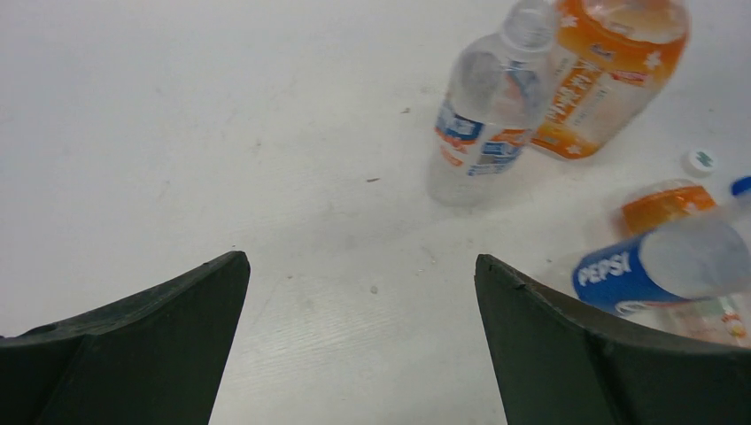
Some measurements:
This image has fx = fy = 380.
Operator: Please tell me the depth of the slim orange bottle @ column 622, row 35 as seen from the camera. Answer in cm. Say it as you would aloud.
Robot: twenty-seven centimetres
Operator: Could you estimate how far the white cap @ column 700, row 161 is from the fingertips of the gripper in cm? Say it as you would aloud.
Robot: forty-three centimetres
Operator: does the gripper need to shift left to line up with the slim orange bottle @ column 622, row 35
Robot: no
